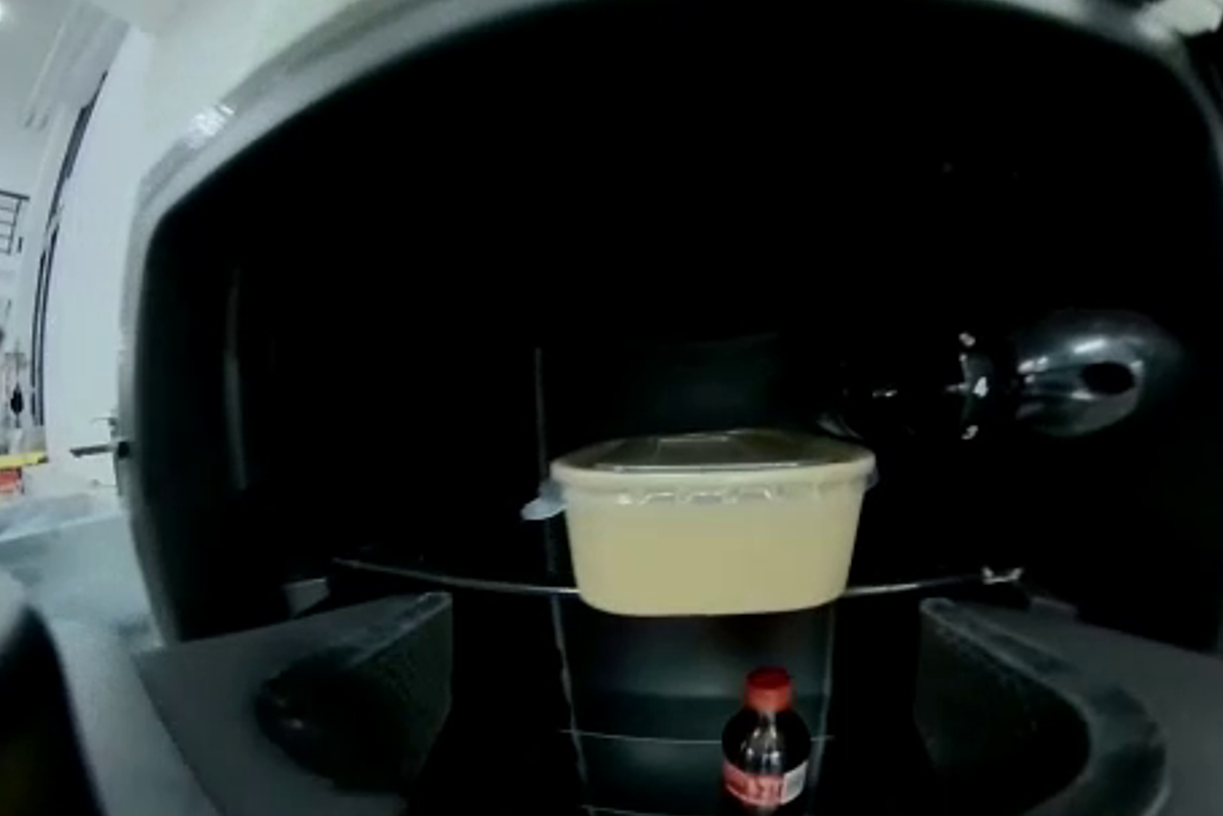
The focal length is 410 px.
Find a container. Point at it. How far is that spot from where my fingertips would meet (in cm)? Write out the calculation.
Where the fingertips would meet: at (638, 604), depth ≈ 10.7 cm
Container: at (725, 523), depth ≈ 11.3 cm
Ahead = object depth − fingertip depth = 11.3 − 10.7 = 0.6 cm
Right of the fingertips ≈ 2.5 cm
Down from the fingertips ≈ -2.2 cm
Straight-line distance = √(ahead² + right² + down²) = √(0.6² + 2.5² + (-2.2)²) = 3.4 cm
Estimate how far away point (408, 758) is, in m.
0.069
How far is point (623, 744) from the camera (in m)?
0.363
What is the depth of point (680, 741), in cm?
35.4
